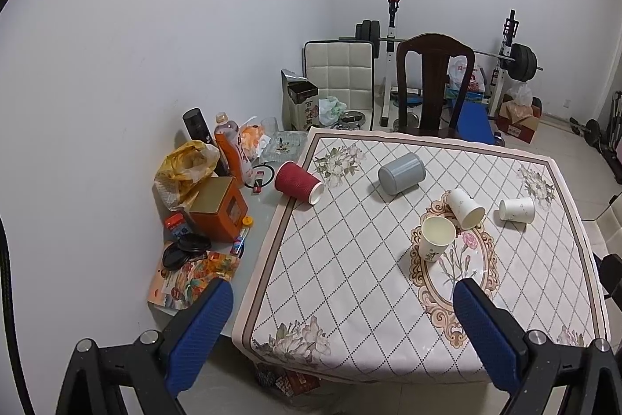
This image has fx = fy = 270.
Quick one: is the red ribbed cup at (294, 181) under 2 inches wide?
Answer:
no
Quick one: is the grey cup at (401, 173) under 2 inches wide?
Answer:
no
Check the length of the red ribbed cup at (294, 181). (Unit: inches)
Answer:
4.8 inches
Which of the orange box at (218, 209) and the grey cup at (401, 173) is at the greater distance from the camera?
Answer:
the grey cup
Give me a length estimate for the grey cup at (401, 173). (Unit: inches)
Answer:
4.7 inches
How far is the white paper cup at (467, 211) from me, looking through this camera? (Unit: inches)
Answer:
22.1 inches
